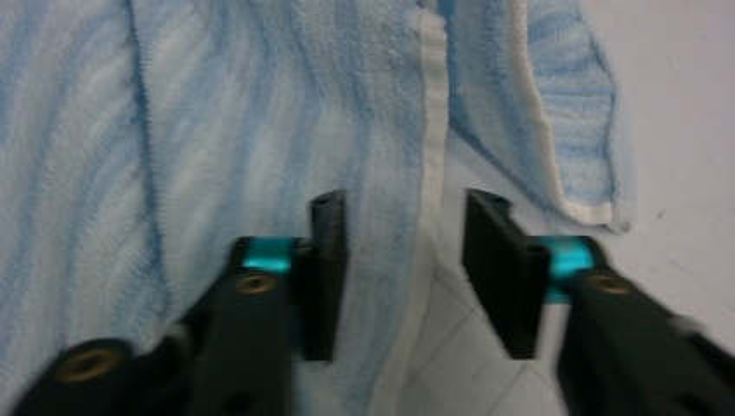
Euclidean distance the spot at <649, 205> to the spot at <378, 195> (centimetres): 9.3
Euclidean distance the spot at <647, 82> to the spot at <621, 260> (centimetres): 8.2
Euclidean distance the spot at <484, 99> to the spot at <605, 210> (centimetres): 5.4
lens-to-spot at <605, 210> distance (centimetres): 12.4
the spot at <621, 260> distance from viewpoint (centimetres): 11.7
sensor-to-spot at <484, 99> distance (centimetres): 12.5
the spot at <649, 205> z-depth (centimetres): 12.6
